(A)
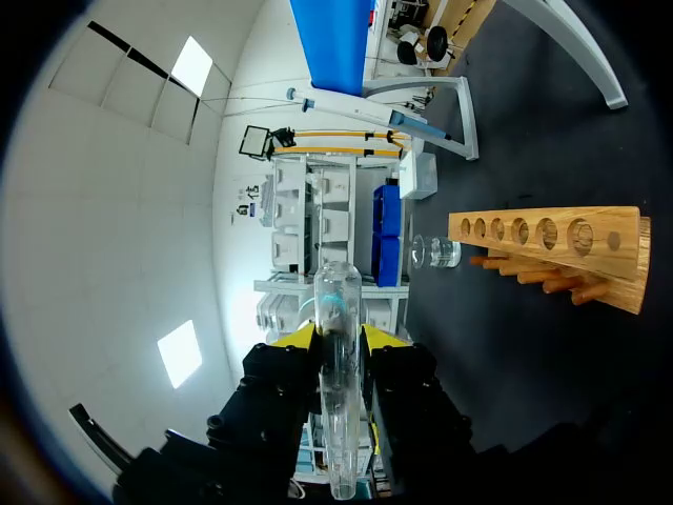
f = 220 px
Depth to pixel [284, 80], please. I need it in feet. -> 7.3 ft
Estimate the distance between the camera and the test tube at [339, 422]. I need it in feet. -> 0.4 ft
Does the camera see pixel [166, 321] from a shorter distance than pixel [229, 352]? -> Yes
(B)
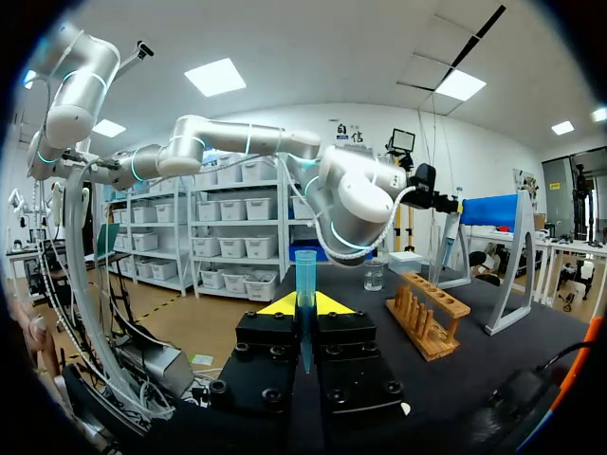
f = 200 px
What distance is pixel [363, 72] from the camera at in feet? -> 5.9 ft
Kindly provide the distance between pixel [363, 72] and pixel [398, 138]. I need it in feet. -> 3.1 ft
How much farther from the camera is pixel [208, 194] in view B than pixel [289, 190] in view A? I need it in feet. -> 2.4 ft
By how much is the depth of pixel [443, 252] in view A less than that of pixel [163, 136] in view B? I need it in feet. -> 7.7 ft
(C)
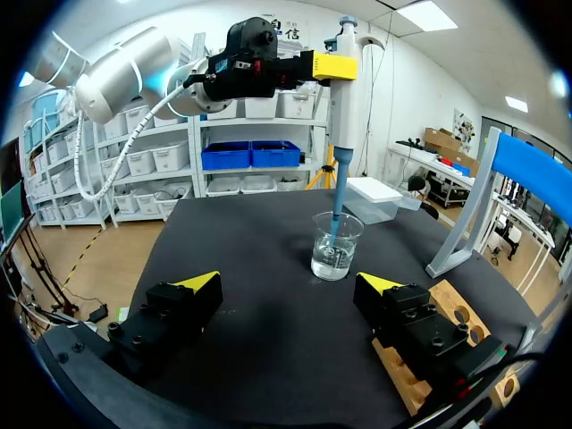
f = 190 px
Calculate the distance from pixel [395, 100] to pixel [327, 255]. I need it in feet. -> 9.5 ft
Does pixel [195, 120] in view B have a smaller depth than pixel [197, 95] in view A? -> Yes
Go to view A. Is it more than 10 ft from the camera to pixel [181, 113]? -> No
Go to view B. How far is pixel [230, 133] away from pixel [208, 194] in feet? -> 7.8 ft
